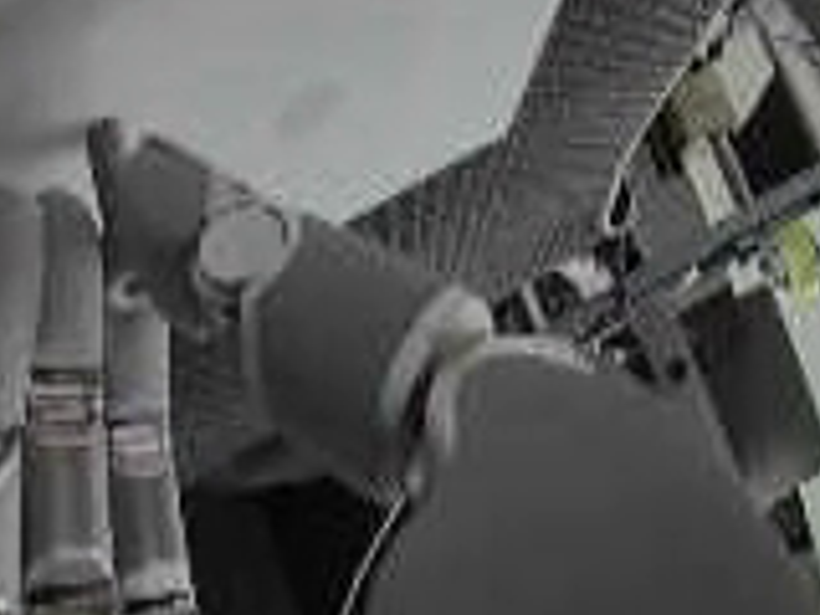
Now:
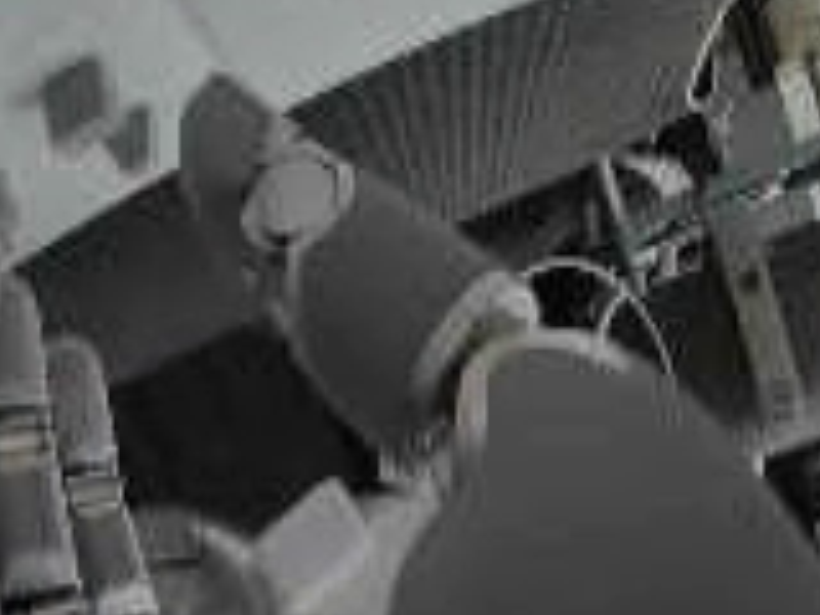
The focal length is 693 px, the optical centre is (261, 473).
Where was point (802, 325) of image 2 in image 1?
[732, 404]
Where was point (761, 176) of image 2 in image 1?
[679, 266]
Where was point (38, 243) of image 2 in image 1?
out of view
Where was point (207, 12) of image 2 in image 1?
hidden
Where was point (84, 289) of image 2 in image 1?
out of view
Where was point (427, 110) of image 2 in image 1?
hidden
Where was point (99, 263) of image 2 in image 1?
out of view
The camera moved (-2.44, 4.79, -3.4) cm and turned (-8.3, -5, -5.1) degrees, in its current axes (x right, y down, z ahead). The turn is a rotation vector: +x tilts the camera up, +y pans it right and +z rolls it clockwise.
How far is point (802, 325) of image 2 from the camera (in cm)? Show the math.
Match in image 1: (732, 404)
Lens distortion: too large to triangulate
Depth by eye ≈ 103.4 cm
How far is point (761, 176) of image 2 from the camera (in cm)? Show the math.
Match in image 1: (679, 266)
Lens distortion: too large to triangulate
Depth by eye ≈ 101.4 cm
